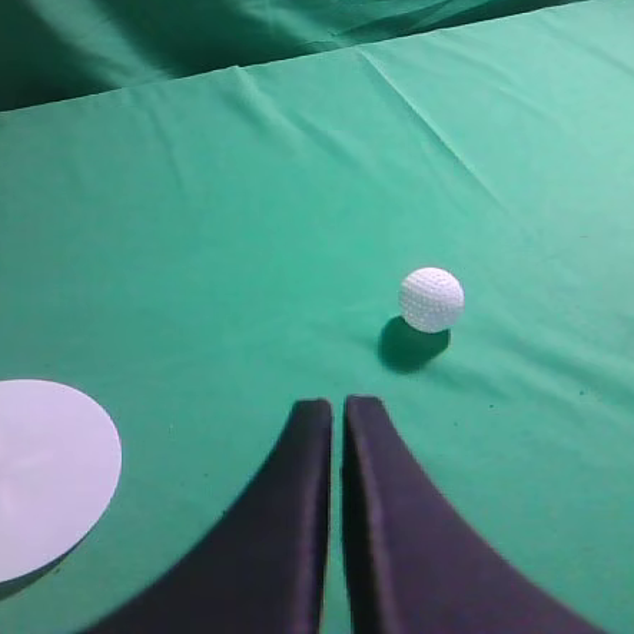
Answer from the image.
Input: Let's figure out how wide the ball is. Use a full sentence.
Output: The span of the ball from edge to edge is 3.7cm.
